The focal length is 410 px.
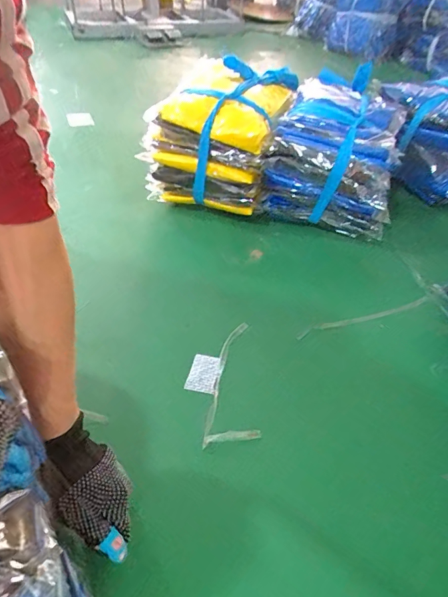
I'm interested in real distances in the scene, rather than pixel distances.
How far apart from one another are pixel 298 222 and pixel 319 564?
595 mm

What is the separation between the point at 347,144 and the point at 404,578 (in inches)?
25.29

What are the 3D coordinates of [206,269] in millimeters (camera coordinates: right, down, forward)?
(-33, -55, 781)

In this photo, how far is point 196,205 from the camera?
857 mm

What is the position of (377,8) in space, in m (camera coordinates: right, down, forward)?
(0.561, -1.057, 1.514)

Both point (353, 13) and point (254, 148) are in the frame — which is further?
point (353, 13)

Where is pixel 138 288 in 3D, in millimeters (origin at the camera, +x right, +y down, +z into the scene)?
(-178, -21, 852)

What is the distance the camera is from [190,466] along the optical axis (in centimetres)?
46.6

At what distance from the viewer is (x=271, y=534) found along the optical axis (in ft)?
1.413

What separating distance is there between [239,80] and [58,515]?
81.1cm

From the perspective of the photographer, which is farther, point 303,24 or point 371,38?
point 303,24

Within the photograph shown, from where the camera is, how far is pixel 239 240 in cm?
80.6

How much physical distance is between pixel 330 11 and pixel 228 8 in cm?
68.3

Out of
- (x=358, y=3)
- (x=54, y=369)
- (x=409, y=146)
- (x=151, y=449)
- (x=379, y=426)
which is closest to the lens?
(x=54, y=369)

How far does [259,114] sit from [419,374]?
52.7cm

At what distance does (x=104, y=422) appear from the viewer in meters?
0.482

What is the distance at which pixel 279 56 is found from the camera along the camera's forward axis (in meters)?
1.810

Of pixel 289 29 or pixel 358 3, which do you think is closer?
pixel 358 3

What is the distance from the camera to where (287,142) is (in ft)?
2.405

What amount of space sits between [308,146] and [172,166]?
0.260 meters

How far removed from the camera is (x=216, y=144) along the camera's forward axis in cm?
76.0

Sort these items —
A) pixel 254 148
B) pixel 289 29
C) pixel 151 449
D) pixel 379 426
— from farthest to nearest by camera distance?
1. pixel 289 29
2. pixel 254 148
3. pixel 379 426
4. pixel 151 449

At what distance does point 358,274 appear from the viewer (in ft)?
2.731
